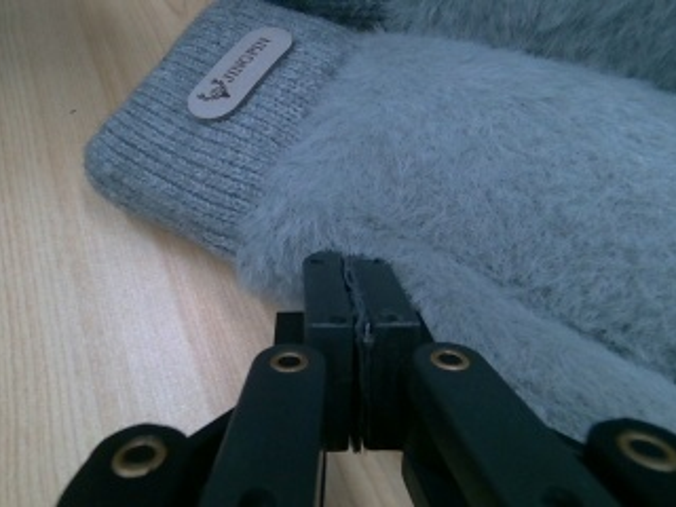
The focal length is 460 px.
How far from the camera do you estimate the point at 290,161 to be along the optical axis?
0.12 m

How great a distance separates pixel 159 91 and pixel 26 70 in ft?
0.27

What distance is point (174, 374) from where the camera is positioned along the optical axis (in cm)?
11.7

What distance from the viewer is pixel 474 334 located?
0.09 m

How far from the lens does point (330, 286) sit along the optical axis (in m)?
0.09

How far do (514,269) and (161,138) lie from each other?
0.334 feet

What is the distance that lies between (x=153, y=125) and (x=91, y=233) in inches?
1.55

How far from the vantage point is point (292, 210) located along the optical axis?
112mm

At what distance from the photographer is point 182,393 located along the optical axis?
114 millimetres

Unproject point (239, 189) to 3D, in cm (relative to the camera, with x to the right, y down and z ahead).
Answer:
(-2.6, -1.7, 11.9)

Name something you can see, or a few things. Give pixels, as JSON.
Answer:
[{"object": "small label", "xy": [239, 70]}]

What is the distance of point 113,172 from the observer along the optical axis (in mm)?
127

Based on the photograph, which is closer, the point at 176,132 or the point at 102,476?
the point at 102,476

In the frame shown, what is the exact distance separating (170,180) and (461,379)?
92mm

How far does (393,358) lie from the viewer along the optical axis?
7.5 centimetres

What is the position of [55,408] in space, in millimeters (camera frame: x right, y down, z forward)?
(-73, 40, 113)

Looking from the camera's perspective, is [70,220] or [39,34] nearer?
[70,220]

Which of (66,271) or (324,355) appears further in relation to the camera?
(66,271)
